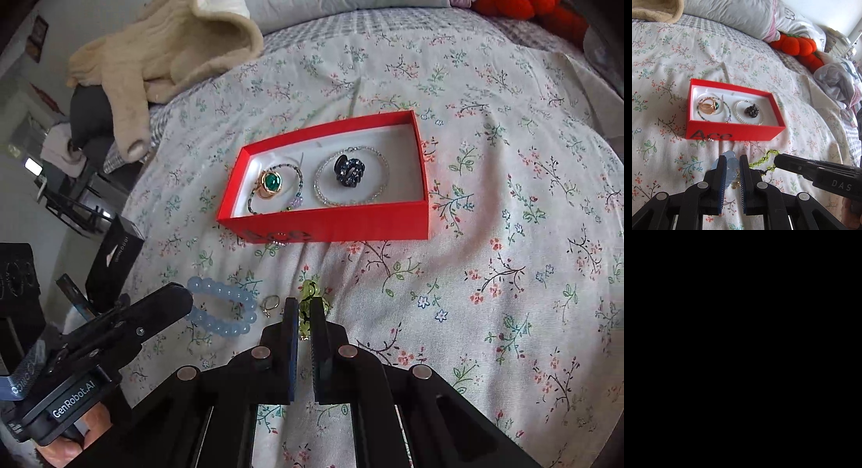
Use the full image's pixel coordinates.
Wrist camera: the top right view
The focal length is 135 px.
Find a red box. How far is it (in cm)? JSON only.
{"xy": [734, 131], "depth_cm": 22.1}
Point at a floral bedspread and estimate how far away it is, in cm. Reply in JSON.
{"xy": [634, 90], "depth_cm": 20.7}
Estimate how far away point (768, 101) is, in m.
0.291
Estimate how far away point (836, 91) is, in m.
0.615
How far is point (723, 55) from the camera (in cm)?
42.2
